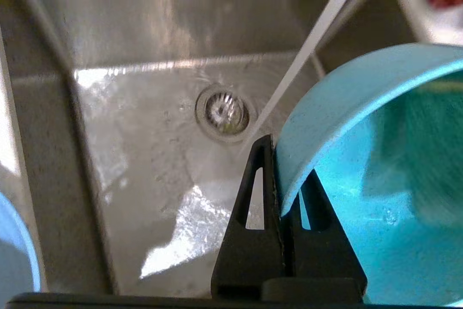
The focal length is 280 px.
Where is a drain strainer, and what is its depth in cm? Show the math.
Position in the image: (225, 112)
Opposite edges: (198, 97), (246, 129)
Size in the image = sqrt((246 - 198)^2 + (129 - 97)^2) = 58 px
True size: about 10.2 cm
Depth = focal length * true size / size in the image = 280 * 10.2 / 58 = 49.2 cm
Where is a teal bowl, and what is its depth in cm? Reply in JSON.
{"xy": [434, 258], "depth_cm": 14.2}
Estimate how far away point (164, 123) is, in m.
0.458
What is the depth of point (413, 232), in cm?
15.4
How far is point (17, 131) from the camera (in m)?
0.210
